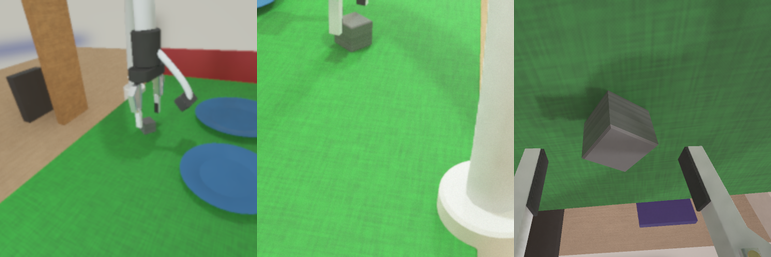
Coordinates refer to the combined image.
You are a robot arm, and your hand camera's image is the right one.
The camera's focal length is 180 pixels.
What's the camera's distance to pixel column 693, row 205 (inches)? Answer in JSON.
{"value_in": 94.2}
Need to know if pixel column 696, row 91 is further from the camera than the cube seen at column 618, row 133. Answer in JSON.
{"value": true}
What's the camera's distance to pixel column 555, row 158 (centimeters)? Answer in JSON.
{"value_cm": 16.3}
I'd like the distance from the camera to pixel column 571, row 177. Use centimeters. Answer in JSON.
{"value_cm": 19.0}
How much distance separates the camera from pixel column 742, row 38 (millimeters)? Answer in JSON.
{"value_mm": 116}
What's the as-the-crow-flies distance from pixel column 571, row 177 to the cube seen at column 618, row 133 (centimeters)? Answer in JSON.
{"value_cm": 12.0}
